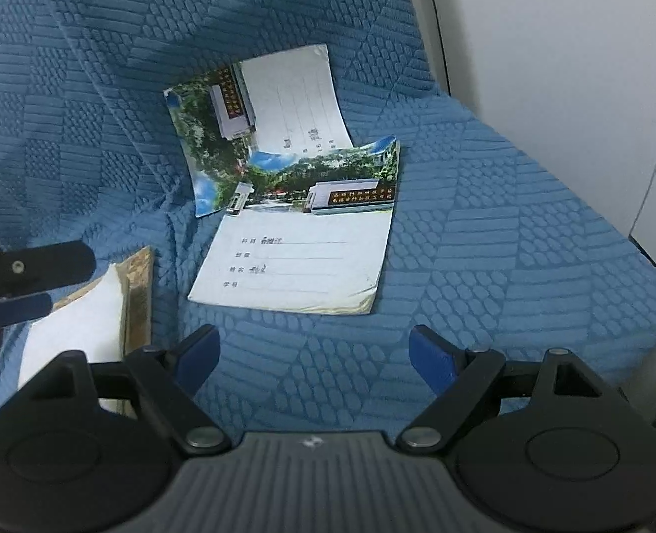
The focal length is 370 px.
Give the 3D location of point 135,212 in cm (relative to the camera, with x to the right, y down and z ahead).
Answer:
(-25.1, -6.9, 43.3)

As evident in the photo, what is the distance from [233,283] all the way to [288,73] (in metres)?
0.229

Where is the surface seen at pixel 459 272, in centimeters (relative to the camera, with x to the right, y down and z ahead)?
(9.1, 0.5, 24.5)

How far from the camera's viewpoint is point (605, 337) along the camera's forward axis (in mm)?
183

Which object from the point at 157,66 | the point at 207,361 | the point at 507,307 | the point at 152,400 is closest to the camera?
the point at 152,400

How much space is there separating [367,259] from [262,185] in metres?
0.160

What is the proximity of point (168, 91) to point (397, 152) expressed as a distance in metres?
0.244

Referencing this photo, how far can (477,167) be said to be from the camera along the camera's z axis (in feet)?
0.994

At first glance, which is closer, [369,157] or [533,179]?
[533,179]

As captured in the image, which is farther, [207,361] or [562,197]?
[562,197]

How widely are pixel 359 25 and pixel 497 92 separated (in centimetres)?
18.5

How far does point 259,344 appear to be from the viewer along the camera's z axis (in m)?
0.265

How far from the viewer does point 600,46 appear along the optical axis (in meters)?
0.197

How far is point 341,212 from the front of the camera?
319mm

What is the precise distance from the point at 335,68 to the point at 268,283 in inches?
9.53

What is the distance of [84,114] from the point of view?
1.095 ft

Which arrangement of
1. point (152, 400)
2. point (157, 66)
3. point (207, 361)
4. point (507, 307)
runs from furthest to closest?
point (157, 66)
point (507, 307)
point (207, 361)
point (152, 400)

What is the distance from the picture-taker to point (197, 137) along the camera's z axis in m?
0.376

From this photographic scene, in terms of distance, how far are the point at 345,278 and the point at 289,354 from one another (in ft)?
0.224

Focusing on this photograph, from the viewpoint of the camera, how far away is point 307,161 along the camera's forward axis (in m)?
0.375

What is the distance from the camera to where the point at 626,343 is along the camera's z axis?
17.7 cm

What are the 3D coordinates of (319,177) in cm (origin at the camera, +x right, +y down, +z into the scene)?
(-0.8, -8.8, 35.7)
